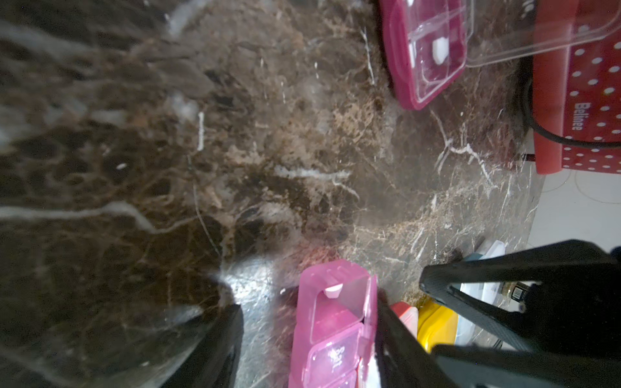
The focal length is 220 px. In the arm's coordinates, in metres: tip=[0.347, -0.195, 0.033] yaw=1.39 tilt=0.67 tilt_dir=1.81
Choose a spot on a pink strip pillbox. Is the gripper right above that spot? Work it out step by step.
Pink strip pillbox: at (332, 322)
Where the gripper would land: (298, 307)
Offset right in the picture ≈ 0.015 m
Offset up in the picture ≈ -0.011 m
Picture right, in the arm's axes = (cos(yaw), sin(yaw)) = (cos(1.39), sin(1.39)) = (0.180, 0.984)
Picture up, in the arm's axes = (-sin(yaw), cos(yaw)) = (-0.984, 0.180)
Move = offset right × picture right + offset up × picture up = 0.015 × (0.180, 0.984) + (-0.011) × (-0.984, 0.180) = (0.014, 0.013) m
New position = tip + move = (0.347, -0.195) + (0.014, 0.013) = (0.361, -0.182) m
Distance to move = √(0.014² + 0.013²) = 0.019 m
Lined up (within 0.02 m)? 0.019 < 0.02, so yes
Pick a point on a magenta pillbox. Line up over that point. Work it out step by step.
Magenta pillbox: at (427, 50)
Where the gripper would land: (298, 307)
Offset right in the picture ≈ 0.098 m
Offset up in the picture ≈ 0.122 m
Picture right, in the arm's axes = (cos(yaw), sin(yaw)) = (cos(1.39), sin(1.39)) = (0.180, 0.984)
Picture up, in the arm's axes = (-sin(yaw), cos(yaw)) = (-0.984, 0.180)
Move = offset right × picture right + offset up × picture up = 0.098 × (0.180, 0.984) + 0.122 × (-0.984, 0.180) = (-0.102, 0.118) m
New position = tip + move = (0.347, -0.195) + (-0.102, 0.118) = (0.245, -0.077) m
Distance to move = √((-0.102)² + 0.118²) = 0.156 m
Lined up before the move (within 0.02 m)? 0.156 ≥ 0.02, so no
